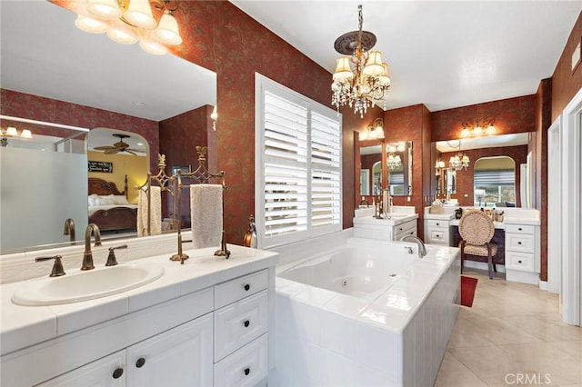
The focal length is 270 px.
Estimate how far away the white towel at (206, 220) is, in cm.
148.9
